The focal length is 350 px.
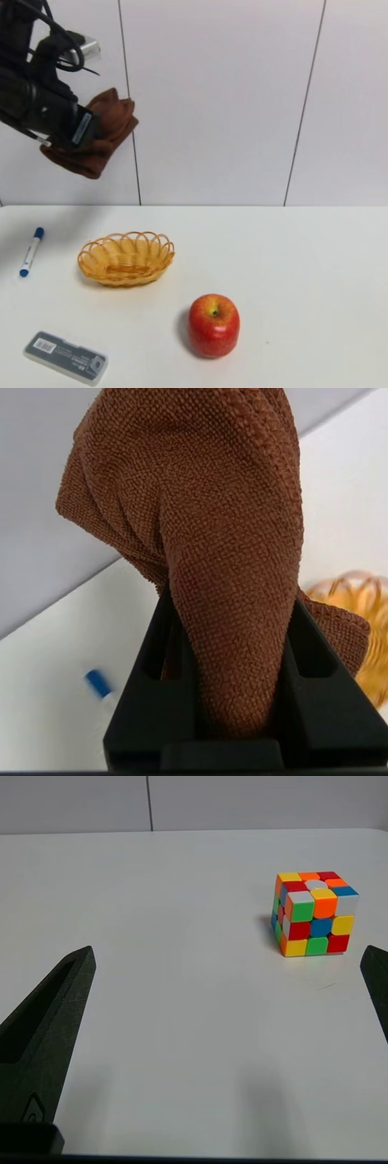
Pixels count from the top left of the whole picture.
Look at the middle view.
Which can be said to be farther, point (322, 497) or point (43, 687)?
point (43, 687)

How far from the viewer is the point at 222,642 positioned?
0.250ft

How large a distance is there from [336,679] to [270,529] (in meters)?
0.035

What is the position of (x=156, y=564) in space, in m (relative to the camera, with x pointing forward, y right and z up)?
(0.120, -0.013, 0.006)

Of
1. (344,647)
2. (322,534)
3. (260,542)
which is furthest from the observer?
(322,534)

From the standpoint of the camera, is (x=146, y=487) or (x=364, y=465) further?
(x=364, y=465)

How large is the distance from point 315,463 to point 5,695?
524 mm

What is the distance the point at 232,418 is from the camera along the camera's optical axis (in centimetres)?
7.9

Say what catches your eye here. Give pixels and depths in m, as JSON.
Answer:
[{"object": "cloth", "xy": [207, 523], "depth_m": 0.080}]

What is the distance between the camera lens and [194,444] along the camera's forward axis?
8.5 cm

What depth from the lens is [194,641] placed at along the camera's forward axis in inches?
3.14

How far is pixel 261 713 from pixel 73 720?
433 millimetres

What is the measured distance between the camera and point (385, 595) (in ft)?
1.087

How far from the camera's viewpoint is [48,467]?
1.027 feet

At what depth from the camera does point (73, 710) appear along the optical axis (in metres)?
0.448

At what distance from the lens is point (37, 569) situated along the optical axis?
0.425 metres

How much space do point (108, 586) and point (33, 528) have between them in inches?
5.59

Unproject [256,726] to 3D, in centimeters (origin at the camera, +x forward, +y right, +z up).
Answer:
(7.5, 1.4, -3.2)
